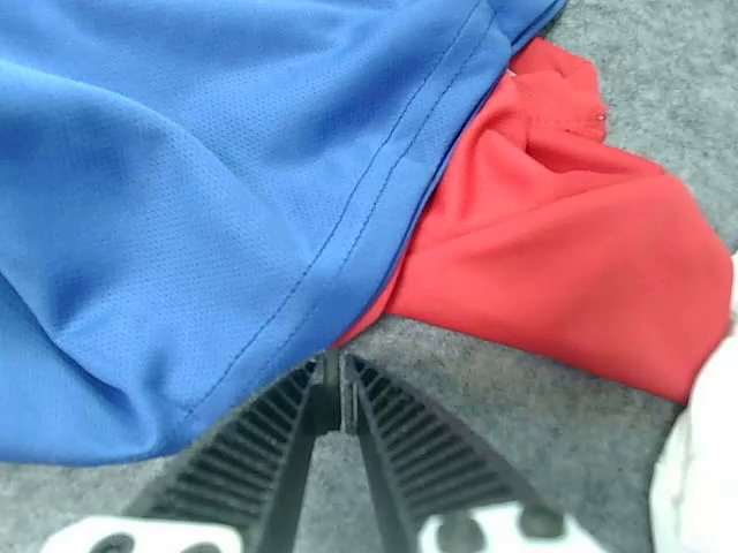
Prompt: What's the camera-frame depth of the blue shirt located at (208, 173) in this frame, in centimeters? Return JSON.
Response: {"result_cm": 13.4}

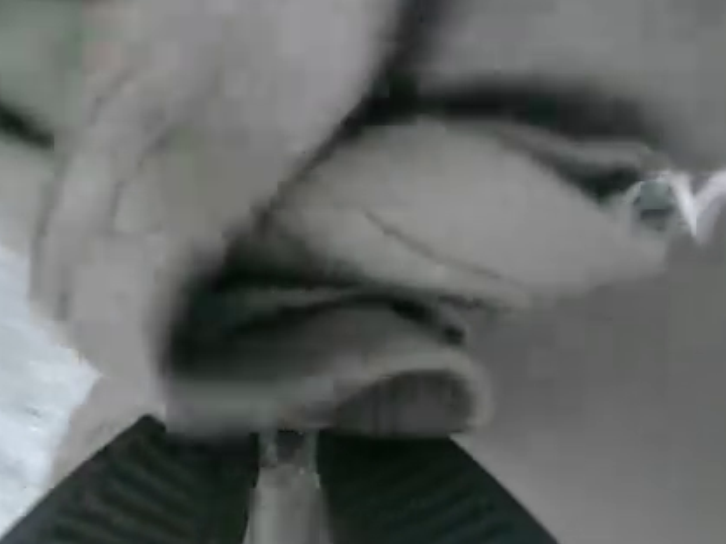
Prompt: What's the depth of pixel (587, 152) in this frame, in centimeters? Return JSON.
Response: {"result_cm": 11.6}

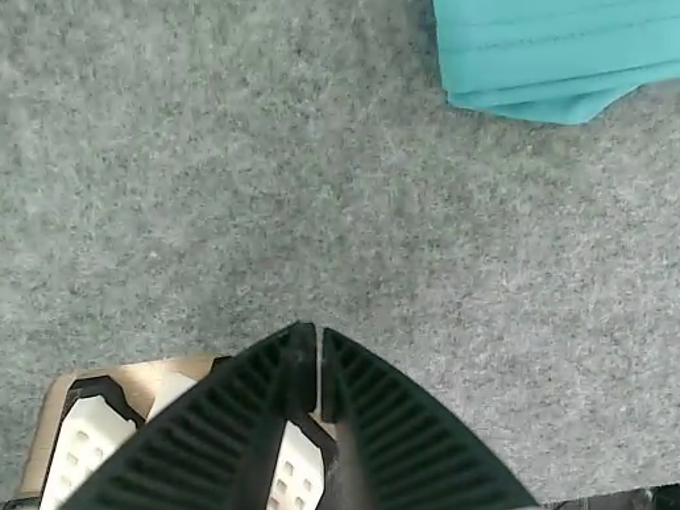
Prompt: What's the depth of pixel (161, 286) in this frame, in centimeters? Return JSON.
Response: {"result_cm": 21.9}

